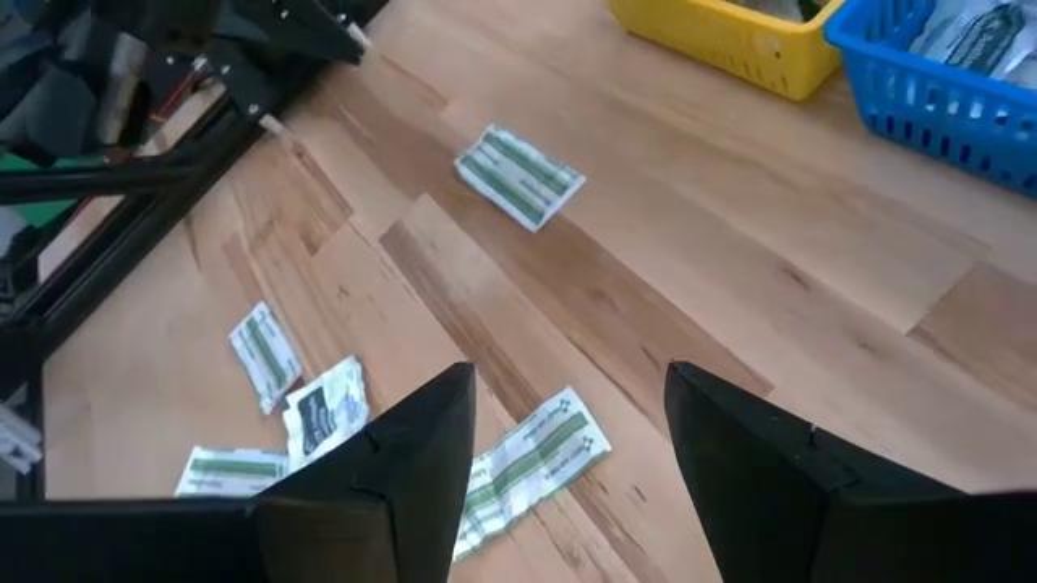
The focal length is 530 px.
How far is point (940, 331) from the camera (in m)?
0.18
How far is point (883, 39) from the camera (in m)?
0.20
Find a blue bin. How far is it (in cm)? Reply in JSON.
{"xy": [956, 114], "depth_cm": 17.3}
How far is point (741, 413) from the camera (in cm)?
7.9
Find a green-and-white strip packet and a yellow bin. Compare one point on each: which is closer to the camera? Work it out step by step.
Green-and-white strip packet: pixel (512, 175), depth ≈ 30.8 cm
Yellow bin: pixel (768, 49), depth ≈ 21.6 cm
Comparison: 21.6 < 30.8
Answer: yellow bin
